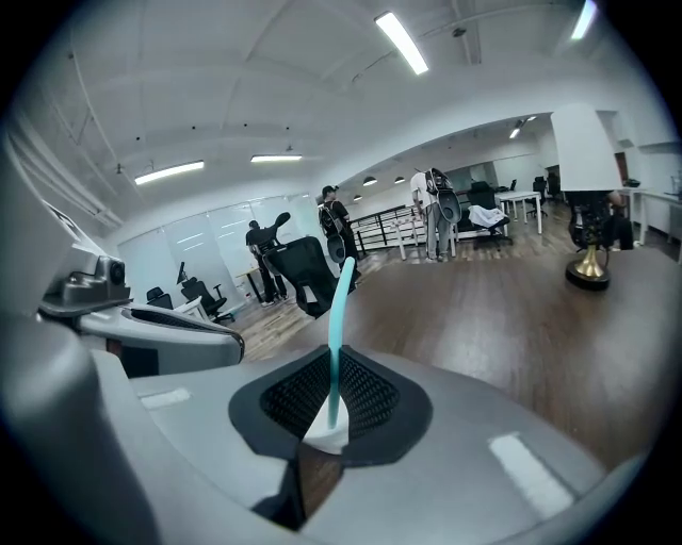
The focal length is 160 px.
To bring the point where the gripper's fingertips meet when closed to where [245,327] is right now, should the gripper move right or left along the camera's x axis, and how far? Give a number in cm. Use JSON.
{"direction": "left", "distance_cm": 147.4}

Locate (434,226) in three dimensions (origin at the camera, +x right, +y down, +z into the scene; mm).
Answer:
(1308, -589, 2008)

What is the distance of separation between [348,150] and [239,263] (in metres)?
3.819

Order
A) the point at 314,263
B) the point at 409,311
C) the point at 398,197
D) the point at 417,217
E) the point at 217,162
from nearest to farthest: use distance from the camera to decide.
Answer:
the point at 409,311, the point at 314,263, the point at 417,217, the point at 217,162, the point at 398,197

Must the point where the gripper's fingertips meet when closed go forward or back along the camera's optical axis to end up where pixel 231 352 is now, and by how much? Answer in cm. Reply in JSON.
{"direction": "back", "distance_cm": 2.0}

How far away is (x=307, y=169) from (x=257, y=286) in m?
3.872

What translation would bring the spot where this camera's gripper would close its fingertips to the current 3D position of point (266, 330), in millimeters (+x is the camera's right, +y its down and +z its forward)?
(-971, 781, 1876)

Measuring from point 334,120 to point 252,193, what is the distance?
2761mm

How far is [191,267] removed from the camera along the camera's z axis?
8.888 ft

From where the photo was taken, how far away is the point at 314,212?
494.1cm

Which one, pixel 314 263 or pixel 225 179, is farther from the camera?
pixel 225 179

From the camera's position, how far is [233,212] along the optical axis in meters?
3.369

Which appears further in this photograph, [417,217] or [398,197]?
[398,197]

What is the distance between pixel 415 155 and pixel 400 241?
2925 mm

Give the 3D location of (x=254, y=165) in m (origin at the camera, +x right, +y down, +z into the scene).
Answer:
(-2.264, -2.736, 3.549)

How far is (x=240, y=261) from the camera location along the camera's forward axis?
135.80 inches

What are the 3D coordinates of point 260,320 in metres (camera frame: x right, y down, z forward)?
(-1.249, 0.828, 2.331)

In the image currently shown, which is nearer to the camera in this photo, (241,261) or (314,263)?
(314,263)

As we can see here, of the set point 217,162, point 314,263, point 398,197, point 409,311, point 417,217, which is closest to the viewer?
point 409,311

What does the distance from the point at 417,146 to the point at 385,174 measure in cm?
200.5

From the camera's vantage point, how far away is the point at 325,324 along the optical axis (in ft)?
1.372

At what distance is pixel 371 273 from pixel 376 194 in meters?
3.332

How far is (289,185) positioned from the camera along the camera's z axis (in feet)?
14.109

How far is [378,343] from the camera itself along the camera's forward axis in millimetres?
290

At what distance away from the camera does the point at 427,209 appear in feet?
6.497

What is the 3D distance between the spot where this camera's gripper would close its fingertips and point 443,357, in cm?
21.5

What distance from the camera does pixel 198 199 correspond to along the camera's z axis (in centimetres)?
275.9
